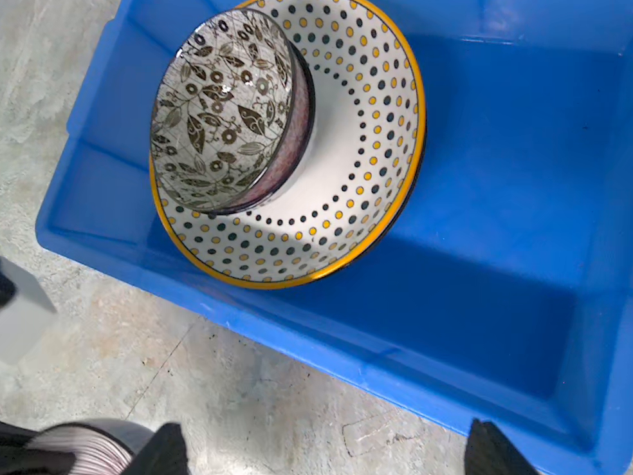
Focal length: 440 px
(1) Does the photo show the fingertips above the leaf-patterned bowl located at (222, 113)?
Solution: no
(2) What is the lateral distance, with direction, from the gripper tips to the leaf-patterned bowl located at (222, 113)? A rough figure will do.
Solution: left 7cm
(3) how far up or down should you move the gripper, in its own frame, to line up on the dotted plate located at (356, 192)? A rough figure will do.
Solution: down 4cm
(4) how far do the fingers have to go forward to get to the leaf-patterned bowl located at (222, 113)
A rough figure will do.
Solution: 24cm
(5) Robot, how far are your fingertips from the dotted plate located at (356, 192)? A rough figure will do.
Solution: 21cm
